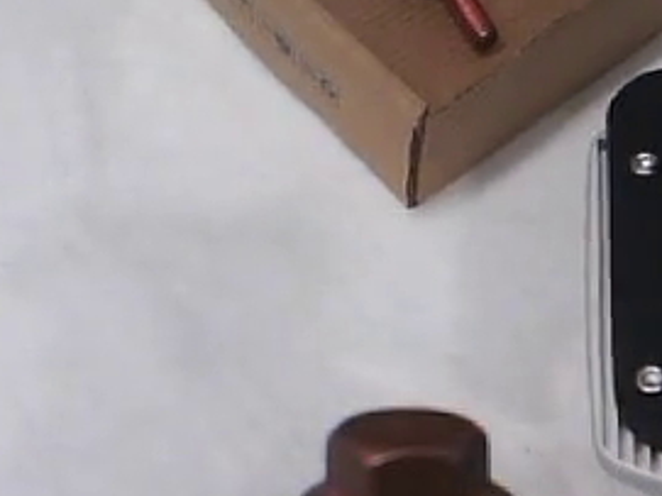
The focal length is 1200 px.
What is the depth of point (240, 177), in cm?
38.6
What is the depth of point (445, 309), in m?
0.366
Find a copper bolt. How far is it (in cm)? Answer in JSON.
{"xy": [406, 489], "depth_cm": 10.5}
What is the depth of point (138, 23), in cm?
41.3
